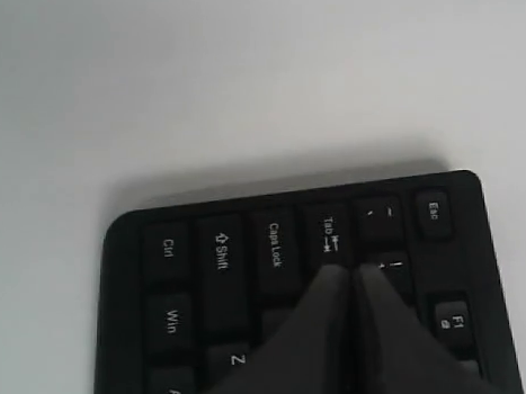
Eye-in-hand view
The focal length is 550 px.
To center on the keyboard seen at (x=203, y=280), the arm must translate left.
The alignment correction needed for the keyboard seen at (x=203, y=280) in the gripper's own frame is 2 inches left and 1 inch down.
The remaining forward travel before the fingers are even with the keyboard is 3 inches.
